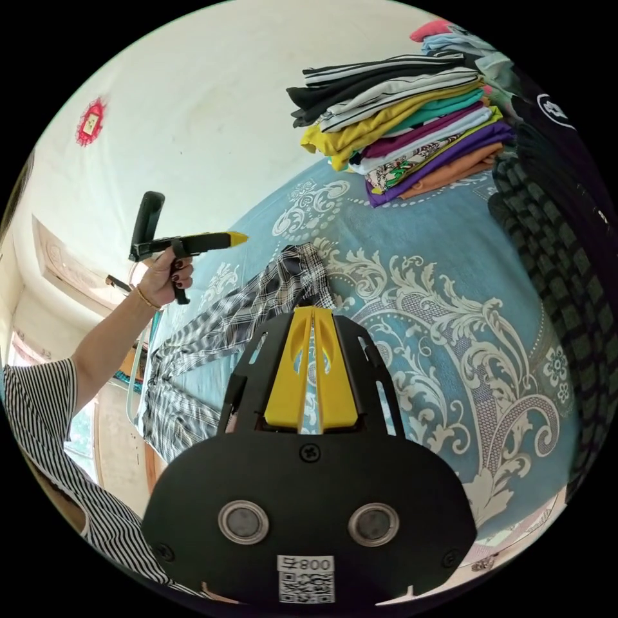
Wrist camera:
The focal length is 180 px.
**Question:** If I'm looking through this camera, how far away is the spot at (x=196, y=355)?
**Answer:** The spot at (x=196, y=355) sits about 0.46 meters away.

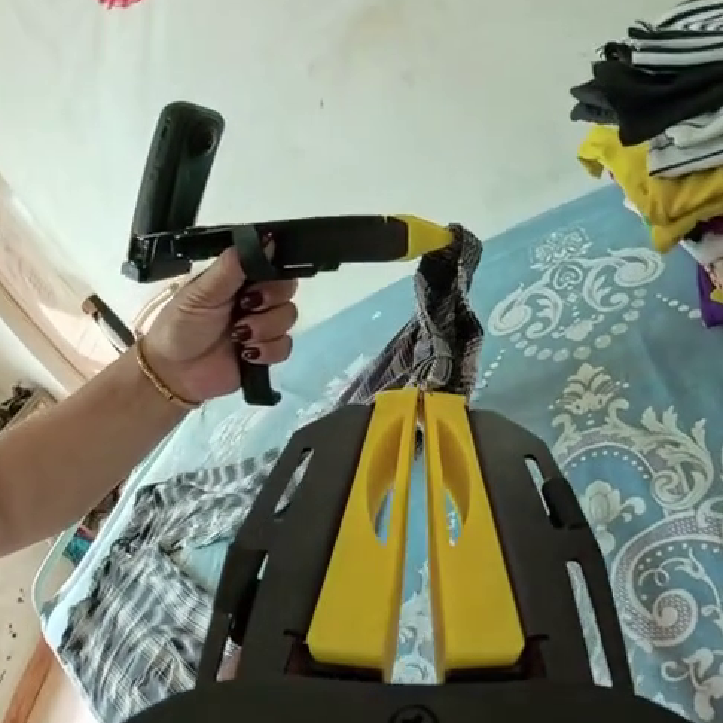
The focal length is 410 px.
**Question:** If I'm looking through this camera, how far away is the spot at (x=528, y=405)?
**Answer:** The spot at (x=528, y=405) sits about 0.39 meters away.

